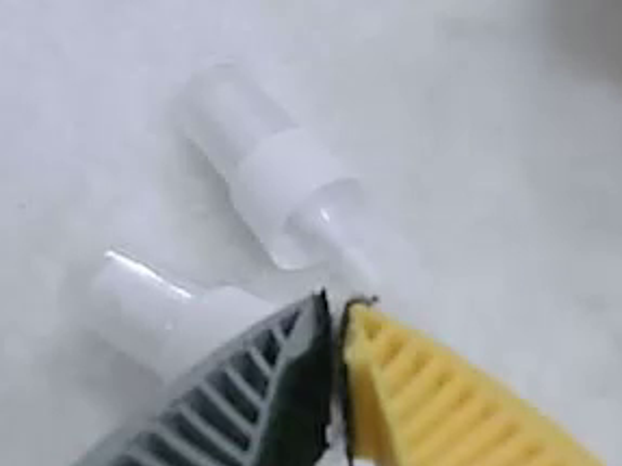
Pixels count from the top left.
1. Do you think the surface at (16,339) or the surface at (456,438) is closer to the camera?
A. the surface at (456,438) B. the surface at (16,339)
A
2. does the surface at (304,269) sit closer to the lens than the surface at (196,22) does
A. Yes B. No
A
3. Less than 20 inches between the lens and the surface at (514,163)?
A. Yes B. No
A
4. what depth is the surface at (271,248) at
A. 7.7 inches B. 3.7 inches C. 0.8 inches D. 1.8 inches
A
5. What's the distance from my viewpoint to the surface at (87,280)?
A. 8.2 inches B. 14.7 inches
A
